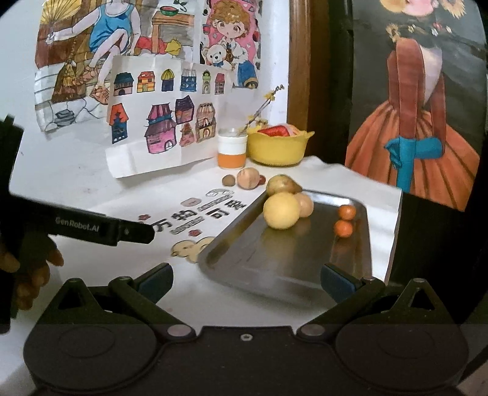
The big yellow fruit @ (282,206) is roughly 6 centimeters across.
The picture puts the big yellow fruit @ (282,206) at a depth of 34 centimeters.
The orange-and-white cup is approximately 8 centimeters in width.
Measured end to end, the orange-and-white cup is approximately 12 centimeters.
